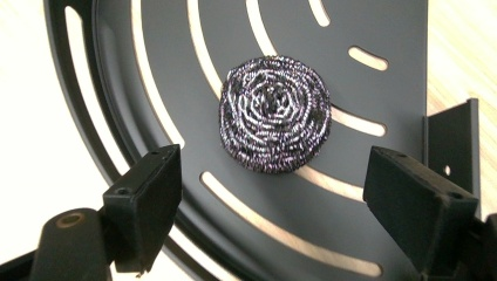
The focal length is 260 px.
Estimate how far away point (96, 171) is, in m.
0.167
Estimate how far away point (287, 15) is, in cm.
16.3
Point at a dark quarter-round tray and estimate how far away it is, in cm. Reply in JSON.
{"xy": [376, 24], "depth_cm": 15.7}
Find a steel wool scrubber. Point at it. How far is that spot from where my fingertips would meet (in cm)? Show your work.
Where the fingertips would meet: at (268, 159), depth ≈ 11.2 cm
Steel wool scrubber: at (276, 114), depth ≈ 11.9 cm
Ahead = object depth − fingertip depth = 11.9 − 11.2 = 0.7 cm
Right of the fingertips ≈ 0.4 cm
Down from the fingertips ≈ -2.1 cm
Straight-line distance = √(ahead² + right² + down²) = √(0.7² + 0.4² + (-2.1)²) = 2.2 cm
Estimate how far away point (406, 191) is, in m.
0.076
